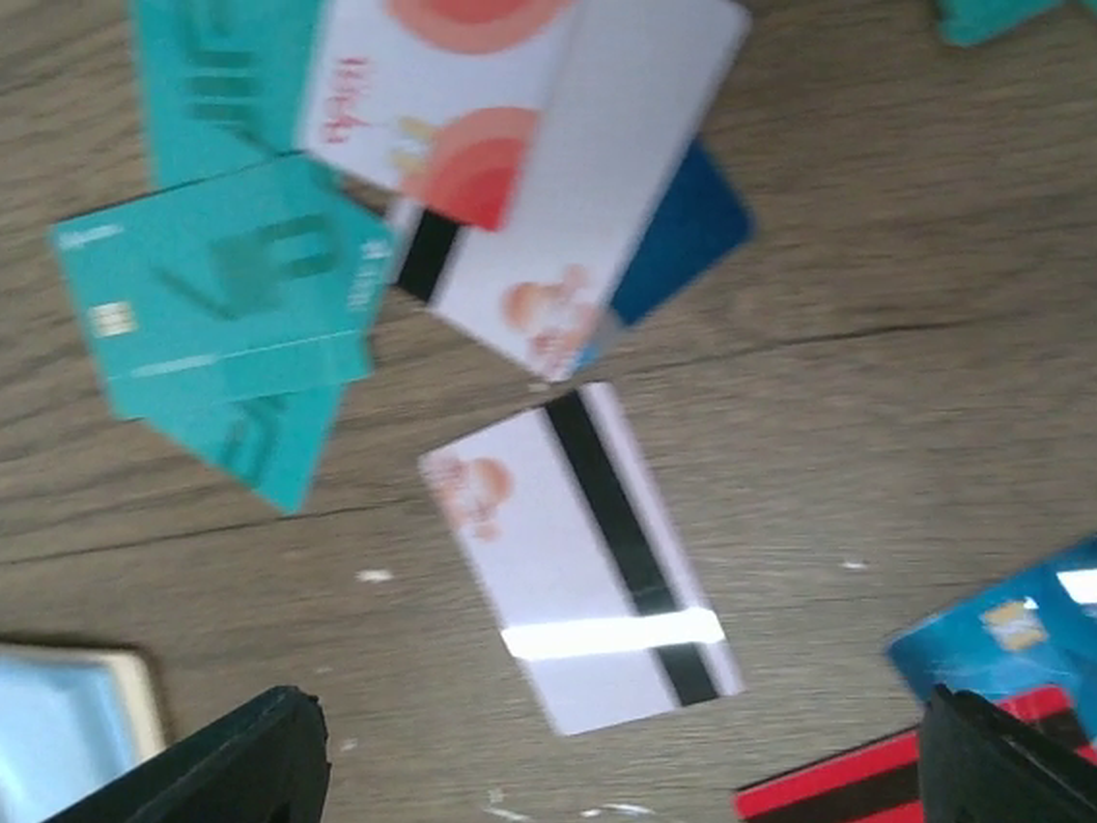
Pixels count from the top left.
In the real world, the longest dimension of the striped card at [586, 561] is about 8.6 cm.
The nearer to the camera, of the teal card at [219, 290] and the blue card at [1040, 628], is the blue card.
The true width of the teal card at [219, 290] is 5.5 cm.
